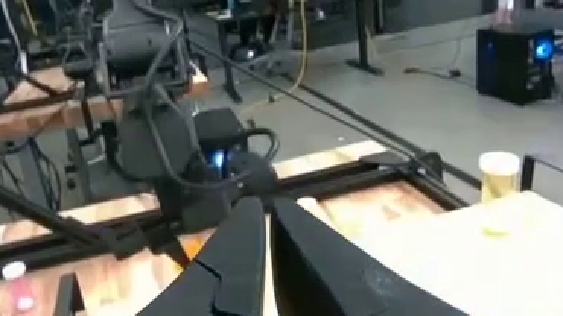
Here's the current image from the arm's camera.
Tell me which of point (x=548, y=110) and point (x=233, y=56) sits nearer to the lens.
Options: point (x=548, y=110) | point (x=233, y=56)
point (x=548, y=110)
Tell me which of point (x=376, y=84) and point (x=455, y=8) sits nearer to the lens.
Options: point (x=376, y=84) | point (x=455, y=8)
point (x=376, y=84)
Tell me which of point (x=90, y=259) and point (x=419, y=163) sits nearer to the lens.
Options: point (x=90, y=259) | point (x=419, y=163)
point (x=90, y=259)
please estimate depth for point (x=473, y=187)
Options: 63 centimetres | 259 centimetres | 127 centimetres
259 centimetres
